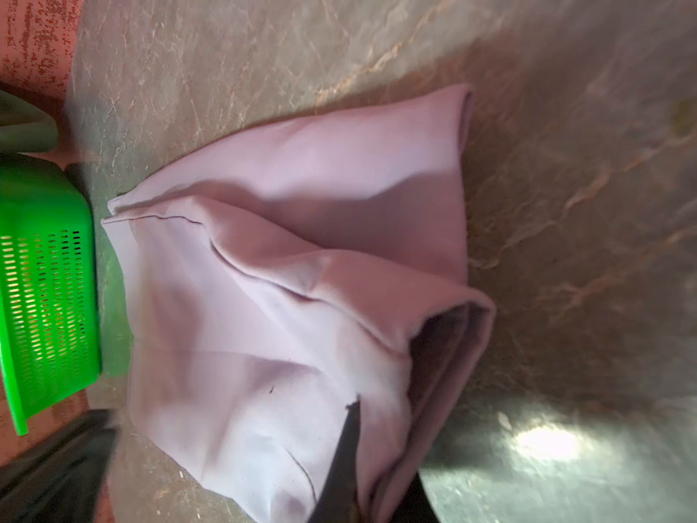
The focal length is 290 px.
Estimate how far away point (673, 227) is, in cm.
7.5
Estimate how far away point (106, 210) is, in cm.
36.7
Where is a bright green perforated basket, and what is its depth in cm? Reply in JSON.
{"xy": [33, 211], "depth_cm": 34.9}
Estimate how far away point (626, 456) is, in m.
0.09
